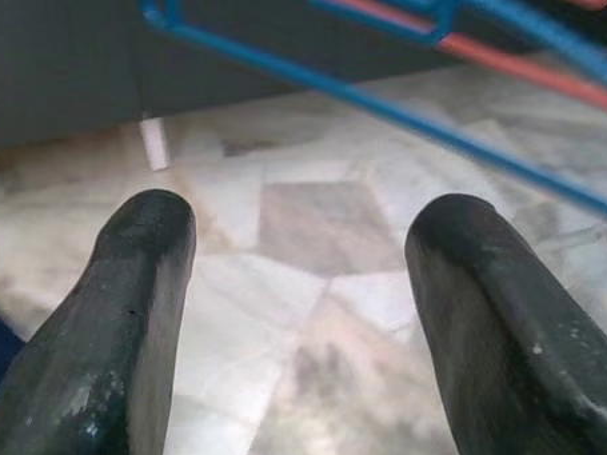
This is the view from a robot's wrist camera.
[request] Who is nearer to the camera, the spot at x=239, y=446 or the spot at x=102, y=243?
(A) the spot at x=102, y=243 (B) the spot at x=239, y=446
[reply] A
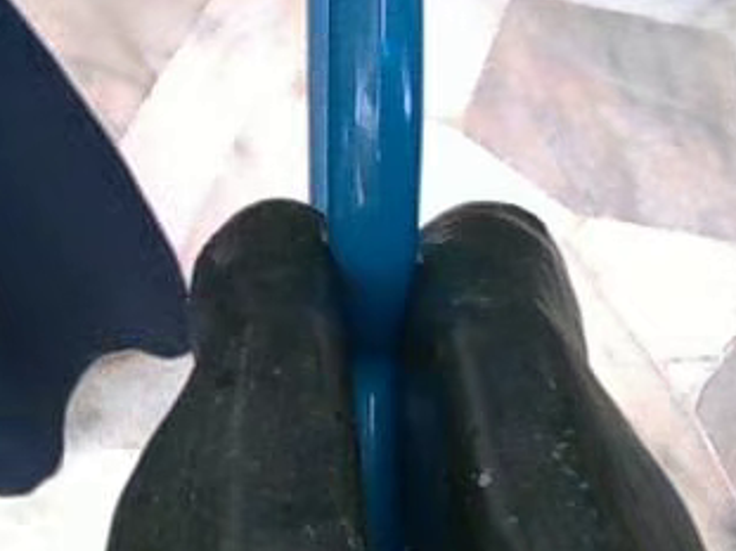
[request] Who is nearer to the camera, the spot at x=202, y=332 or the spot at x=725, y=176?
(A) the spot at x=725, y=176 (B) the spot at x=202, y=332
[reply] B
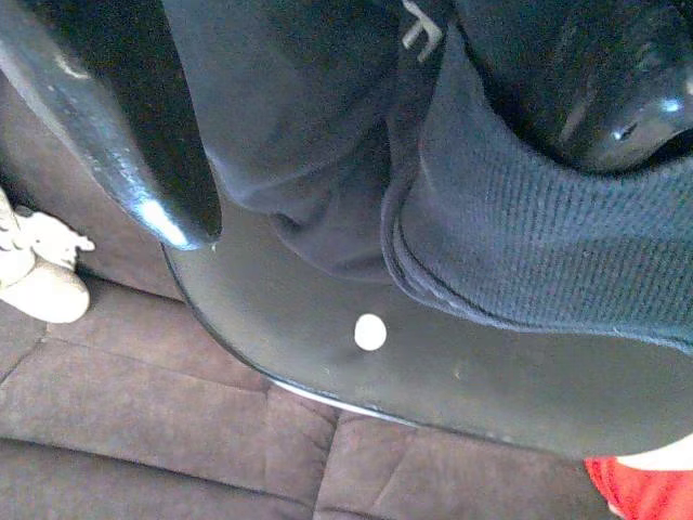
[request] Who is nearer to the camera, the spot at x=596, y=223 or the spot at x=501, y=470?
(A) the spot at x=501, y=470 (B) the spot at x=596, y=223
[reply] B
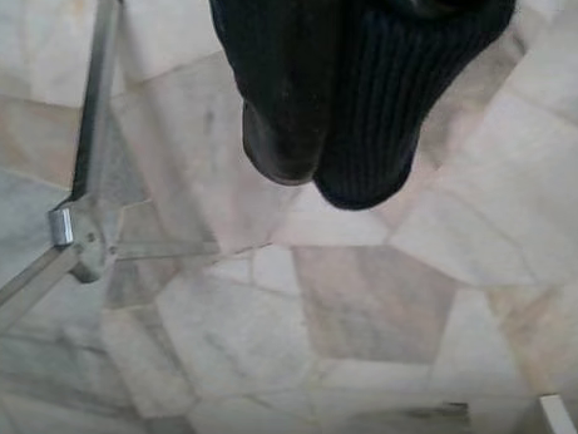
[request] Who is nearer to the camera, the spot at x=568, y=23 or the spot at x=42, y=85?
(A) the spot at x=42, y=85 (B) the spot at x=568, y=23
[reply] B
